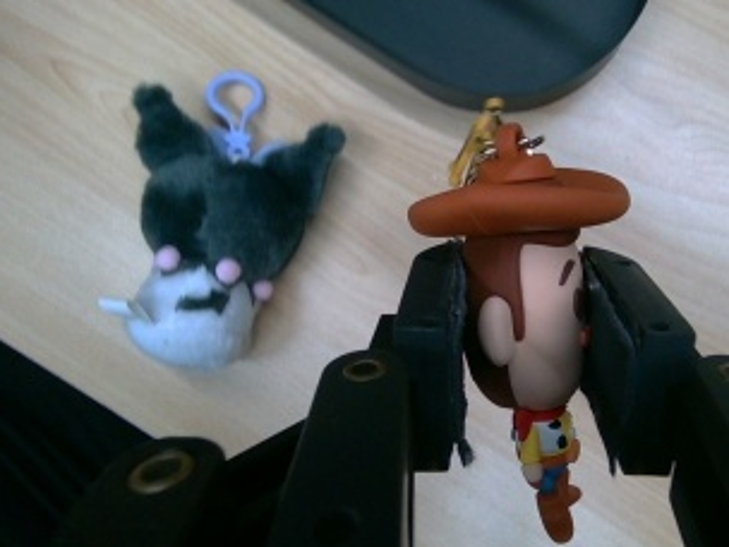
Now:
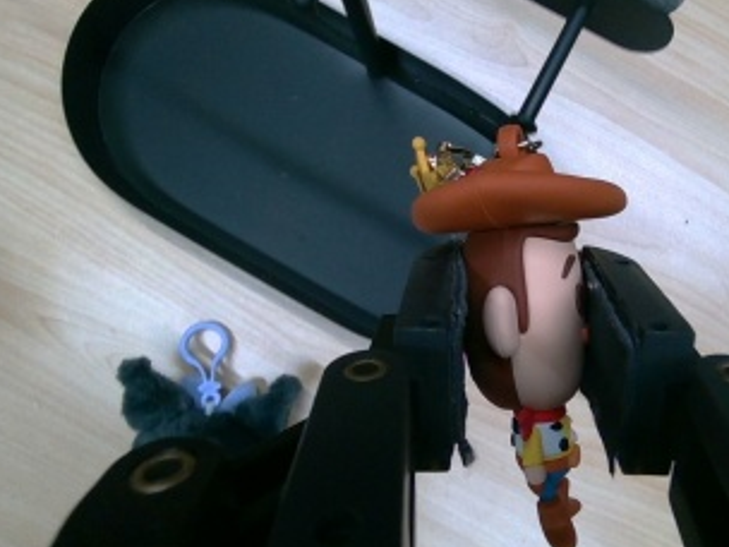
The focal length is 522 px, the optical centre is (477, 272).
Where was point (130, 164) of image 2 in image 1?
out of view
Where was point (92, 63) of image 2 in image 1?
out of view
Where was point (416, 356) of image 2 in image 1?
on the gripper
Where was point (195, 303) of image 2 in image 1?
[226, 53]
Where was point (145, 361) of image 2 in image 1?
[165, 90]
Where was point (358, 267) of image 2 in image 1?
[417, 19]
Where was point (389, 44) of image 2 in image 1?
out of view
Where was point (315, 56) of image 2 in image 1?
out of view
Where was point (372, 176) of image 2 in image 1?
out of view
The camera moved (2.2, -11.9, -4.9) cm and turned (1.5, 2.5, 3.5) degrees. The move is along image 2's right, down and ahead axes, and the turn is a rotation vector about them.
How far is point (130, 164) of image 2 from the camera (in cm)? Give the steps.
Same point in image 1: out of view, so can't triangulate
Estimated depth ~ 31.6 cm
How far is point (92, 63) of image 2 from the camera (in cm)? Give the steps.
Same point in image 1: out of view, so can't triangulate
Estimated depth ~ 30.8 cm
